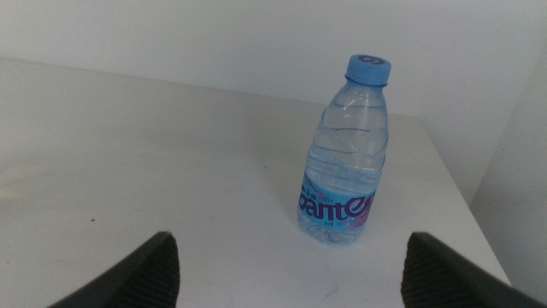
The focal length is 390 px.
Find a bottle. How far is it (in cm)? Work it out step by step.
Position in the image: (346, 153)
Edge pixels: (313, 140), (384, 158)
Size in pixels = √((384 - 313)² + (158 - 140)²) = 73 px
True size ≈ 5.9 cm
Distance = focal length · true size / size in pixels = 390 · 5.9 / 73 = 31.5 cm
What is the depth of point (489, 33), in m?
0.560
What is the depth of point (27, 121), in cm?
47.3
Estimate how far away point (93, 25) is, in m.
0.593
